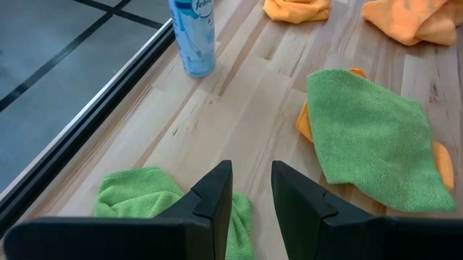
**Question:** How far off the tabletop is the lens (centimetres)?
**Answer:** 30.1 centimetres

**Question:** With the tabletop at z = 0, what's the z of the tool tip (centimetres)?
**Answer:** 19.7 centimetres

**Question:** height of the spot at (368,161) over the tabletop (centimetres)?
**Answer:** 4.9 centimetres

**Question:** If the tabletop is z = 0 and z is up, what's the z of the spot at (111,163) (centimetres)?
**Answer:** 0.0 centimetres

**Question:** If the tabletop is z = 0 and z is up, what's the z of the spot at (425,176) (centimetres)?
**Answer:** 3.2 centimetres

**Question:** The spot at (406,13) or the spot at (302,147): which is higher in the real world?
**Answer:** The spot at (406,13)

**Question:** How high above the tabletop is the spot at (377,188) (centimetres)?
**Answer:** 4.1 centimetres

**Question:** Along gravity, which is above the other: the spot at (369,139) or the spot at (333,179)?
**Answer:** The spot at (369,139)

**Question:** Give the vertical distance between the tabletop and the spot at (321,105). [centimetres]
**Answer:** 5.3 centimetres

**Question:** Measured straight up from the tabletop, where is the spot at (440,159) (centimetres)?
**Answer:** 1.6 centimetres

